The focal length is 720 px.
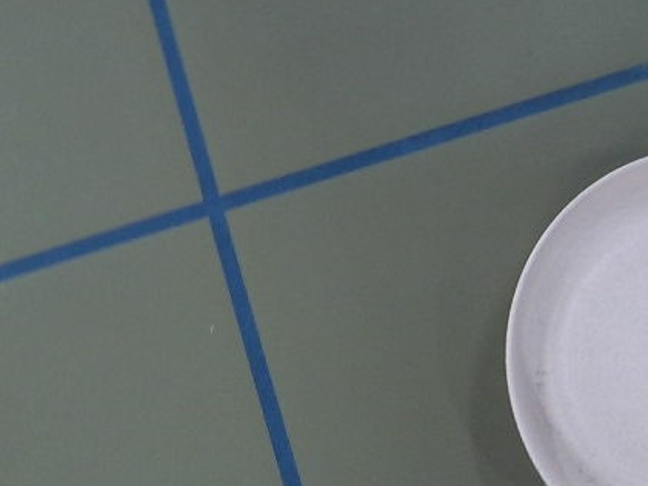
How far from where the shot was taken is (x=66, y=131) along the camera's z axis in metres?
0.44

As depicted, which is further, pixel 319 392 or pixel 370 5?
pixel 370 5

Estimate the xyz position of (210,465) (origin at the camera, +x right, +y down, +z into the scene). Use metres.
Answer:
(-0.064, 0.126, 0.404)

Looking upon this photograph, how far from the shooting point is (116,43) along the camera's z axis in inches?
17.44

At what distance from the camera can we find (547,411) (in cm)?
38.7

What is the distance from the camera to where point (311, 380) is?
40.9 cm

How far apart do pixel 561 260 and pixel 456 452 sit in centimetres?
12.4

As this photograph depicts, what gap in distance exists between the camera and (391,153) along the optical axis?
42.7cm

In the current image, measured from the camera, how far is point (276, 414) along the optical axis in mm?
406

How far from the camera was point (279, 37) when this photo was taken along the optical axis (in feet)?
1.44

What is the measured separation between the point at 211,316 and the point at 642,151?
0.27m

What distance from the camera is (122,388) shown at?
412mm

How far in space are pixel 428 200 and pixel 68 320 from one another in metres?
0.22

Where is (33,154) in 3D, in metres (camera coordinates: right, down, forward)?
(-0.173, -0.053, 0.435)

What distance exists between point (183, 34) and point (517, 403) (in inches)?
11.46

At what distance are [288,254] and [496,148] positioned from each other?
13.9 centimetres

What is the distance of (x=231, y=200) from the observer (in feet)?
1.40

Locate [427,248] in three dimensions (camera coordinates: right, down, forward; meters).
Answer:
(0.060, 0.003, 0.418)

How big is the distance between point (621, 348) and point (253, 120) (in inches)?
9.87

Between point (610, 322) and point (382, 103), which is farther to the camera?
point (382, 103)

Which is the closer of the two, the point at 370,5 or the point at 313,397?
the point at 313,397
